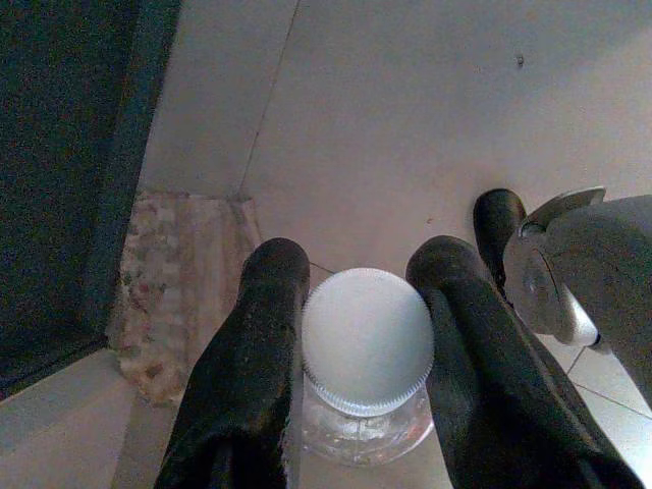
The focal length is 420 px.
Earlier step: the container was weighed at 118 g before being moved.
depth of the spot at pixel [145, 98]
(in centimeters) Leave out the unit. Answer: 59.9
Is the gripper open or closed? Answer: Partly open, with the fingers apart.
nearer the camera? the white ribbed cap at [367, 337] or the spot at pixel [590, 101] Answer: white ribbed cap at [367, 337]
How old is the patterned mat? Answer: Can't tell from the photo.
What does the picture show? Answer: Two black gripper fingers are on either side of a clear container with a white ribbed cap, above a pale tiled floor with a patterned mat.
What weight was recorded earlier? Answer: 118 g
